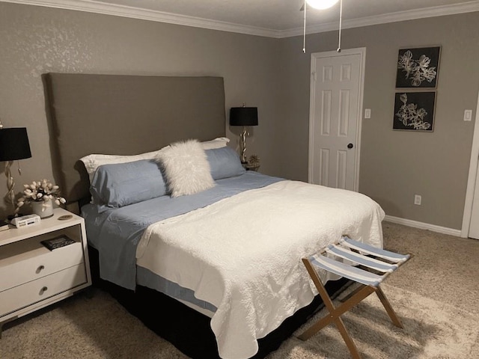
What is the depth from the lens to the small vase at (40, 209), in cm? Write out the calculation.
Edge pixels: (31, 209), (53, 209)
Real size across the line of sight ≈ 16.3 cm
Size in the image = 53 − 31 = 22 px
Focal length ≈ 370 px
Depth = focal length × real size / size in the image = 370 × 16.3 / 22 = 274.1 cm
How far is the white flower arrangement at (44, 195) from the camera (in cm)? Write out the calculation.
Edge pixels: (16, 205), (65, 199)
Real size across the line of sight ≈ 36.6 cm
Size in the image = √((65 − 16)² + (205 − 199)²) = 49 px
Depth = focal length × real size / size in the image = 370 × 36.6 / 49 = 276.4 cm
